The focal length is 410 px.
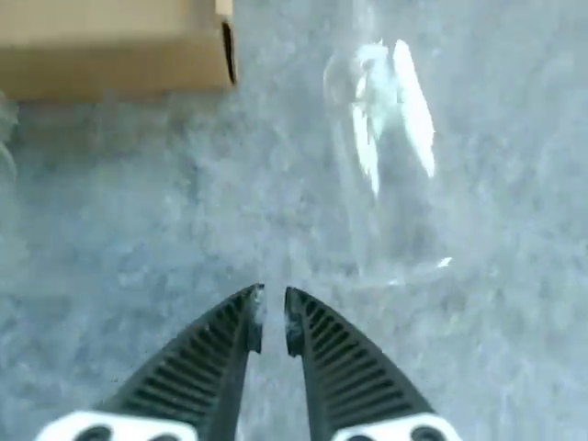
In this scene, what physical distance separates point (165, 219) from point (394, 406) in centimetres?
11.4

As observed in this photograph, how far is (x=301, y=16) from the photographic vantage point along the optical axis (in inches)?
7.59

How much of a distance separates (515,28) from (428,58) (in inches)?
1.88

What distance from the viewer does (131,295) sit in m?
0.153

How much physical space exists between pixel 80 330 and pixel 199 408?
91 millimetres

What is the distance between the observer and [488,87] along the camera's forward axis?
0.612 feet

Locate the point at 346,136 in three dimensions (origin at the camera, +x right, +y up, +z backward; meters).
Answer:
(0.018, 0.036, -0.176)

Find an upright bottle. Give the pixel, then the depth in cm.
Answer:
[385,156], 17.4 cm

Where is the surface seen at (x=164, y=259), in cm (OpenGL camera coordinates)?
(-5.3, -1.5, -15.8)

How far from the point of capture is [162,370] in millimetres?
90

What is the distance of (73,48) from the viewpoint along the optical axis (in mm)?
142

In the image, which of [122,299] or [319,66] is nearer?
[122,299]

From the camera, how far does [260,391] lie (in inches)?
5.77

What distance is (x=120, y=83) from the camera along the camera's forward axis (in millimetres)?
164

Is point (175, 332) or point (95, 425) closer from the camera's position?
point (95, 425)

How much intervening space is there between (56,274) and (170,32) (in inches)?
3.82

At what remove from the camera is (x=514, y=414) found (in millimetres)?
149
